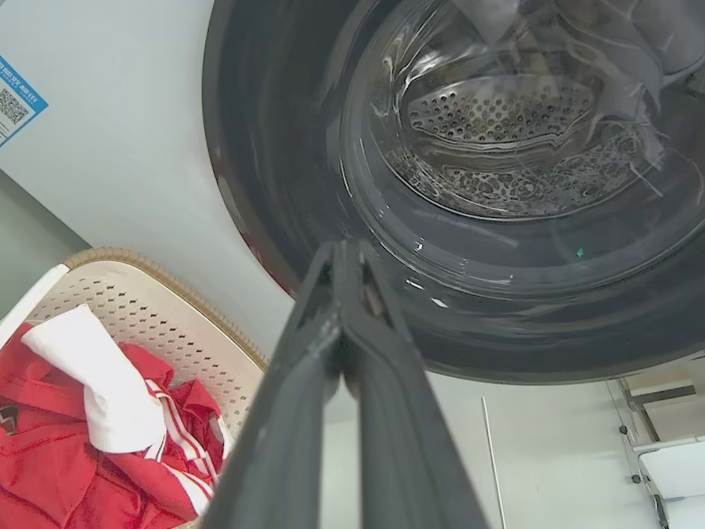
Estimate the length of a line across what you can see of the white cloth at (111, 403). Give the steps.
Actual size ≈ 13.5 cm
Opposite edges: (54, 318), (143, 450)
Size in pixels = √((143 − 54)² + (450 − 318)²) = 159 px
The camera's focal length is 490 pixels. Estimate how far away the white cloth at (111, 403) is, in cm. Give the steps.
Depth = focal length × actual size ÷ size in pixels = 490 × 13.5 ÷ 159 = 41.6 cm
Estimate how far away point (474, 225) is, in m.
0.462
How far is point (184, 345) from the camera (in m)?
0.481
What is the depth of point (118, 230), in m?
0.502
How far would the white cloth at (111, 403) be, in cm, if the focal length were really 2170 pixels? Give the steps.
Depth = focal length × actual size ÷ size in pixels = 2170 × 13.5 ÷ 159 = 184.2 cm
